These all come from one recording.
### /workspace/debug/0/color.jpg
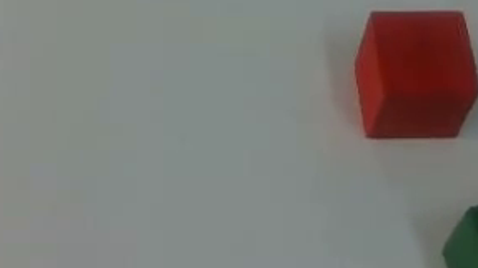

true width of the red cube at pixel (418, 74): 64 mm
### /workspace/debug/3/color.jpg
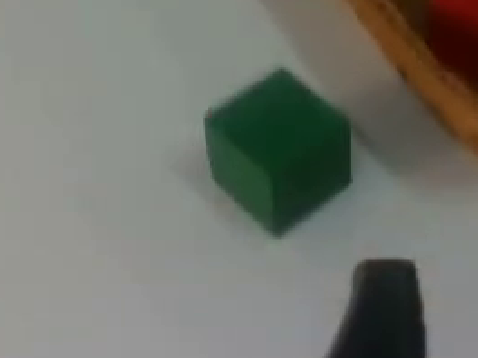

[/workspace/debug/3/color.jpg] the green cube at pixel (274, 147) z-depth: 497 mm
